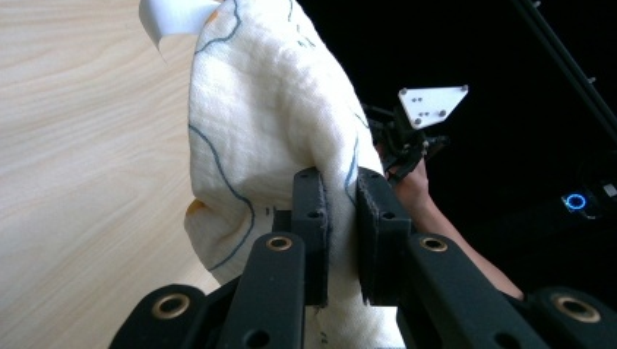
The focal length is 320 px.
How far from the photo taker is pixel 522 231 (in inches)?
54.59

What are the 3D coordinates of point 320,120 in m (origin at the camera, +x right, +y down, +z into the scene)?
(0.004, -0.015, 0.090)

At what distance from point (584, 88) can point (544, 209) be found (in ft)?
1.775

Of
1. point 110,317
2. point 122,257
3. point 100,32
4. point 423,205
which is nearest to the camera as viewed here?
point 110,317

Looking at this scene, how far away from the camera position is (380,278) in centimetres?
7.4

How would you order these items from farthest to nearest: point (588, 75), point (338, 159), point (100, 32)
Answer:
1. point (588, 75)
2. point (100, 32)
3. point (338, 159)

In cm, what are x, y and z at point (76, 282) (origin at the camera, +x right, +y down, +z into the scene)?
(-15.0, 7.0, 20.4)

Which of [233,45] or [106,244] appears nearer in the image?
[233,45]

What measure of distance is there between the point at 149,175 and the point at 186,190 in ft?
0.110

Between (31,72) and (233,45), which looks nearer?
(233,45)

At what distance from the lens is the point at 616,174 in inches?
45.01

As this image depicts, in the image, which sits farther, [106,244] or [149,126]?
[149,126]

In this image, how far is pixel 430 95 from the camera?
0.361 metres

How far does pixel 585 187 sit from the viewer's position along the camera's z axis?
47.96 inches

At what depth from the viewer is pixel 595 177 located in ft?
3.868

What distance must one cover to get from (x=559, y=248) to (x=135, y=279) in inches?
64.14

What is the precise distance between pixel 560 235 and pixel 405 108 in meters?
1.378

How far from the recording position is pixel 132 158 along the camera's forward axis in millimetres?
274

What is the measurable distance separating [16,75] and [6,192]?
0.330ft

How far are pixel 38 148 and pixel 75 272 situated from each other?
3.77 inches

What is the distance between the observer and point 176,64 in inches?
14.37

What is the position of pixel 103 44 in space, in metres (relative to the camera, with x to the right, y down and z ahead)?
(-0.203, -0.129, 0.311)

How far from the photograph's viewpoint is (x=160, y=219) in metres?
0.263
